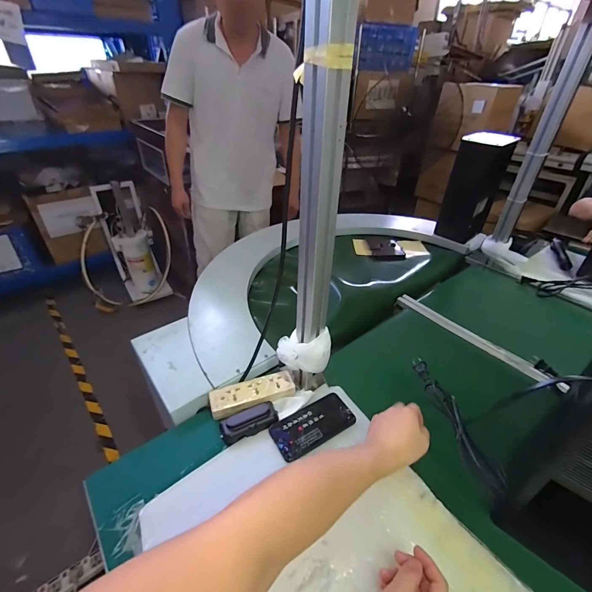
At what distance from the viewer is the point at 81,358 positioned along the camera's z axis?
1798mm

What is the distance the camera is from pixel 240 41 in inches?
44.82

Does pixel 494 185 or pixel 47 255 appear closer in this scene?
pixel 494 185

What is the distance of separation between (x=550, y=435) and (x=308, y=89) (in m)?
0.555

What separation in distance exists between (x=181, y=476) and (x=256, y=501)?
34.4 centimetres

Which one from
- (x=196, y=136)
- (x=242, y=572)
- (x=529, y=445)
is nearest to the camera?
(x=242, y=572)

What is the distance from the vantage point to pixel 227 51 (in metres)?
1.147

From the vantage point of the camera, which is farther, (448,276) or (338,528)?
(448,276)

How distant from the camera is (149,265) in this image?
2.059 meters

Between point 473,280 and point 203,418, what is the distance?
3.460 ft

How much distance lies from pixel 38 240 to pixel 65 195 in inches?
12.90

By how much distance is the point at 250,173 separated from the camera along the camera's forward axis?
145.6 cm

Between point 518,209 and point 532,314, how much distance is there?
13.87 inches

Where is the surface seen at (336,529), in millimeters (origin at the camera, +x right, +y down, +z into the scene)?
(61, 351, 479)

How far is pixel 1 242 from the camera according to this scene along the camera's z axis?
182.7 cm

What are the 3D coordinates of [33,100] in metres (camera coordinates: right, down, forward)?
(-1.682, -1.254, 2.035)

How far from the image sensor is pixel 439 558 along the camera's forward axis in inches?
17.49

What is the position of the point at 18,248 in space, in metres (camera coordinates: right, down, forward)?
(-1.655, -0.283, 1.900)

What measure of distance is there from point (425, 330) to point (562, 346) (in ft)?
1.561

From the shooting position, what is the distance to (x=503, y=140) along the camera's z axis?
3.625ft

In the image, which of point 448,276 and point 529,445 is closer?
point 529,445

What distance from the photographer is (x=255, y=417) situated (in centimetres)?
59.8

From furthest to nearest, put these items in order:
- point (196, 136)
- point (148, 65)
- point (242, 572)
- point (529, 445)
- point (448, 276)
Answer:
point (148, 65)
point (196, 136)
point (448, 276)
point (529, 445)
point (242, 572)
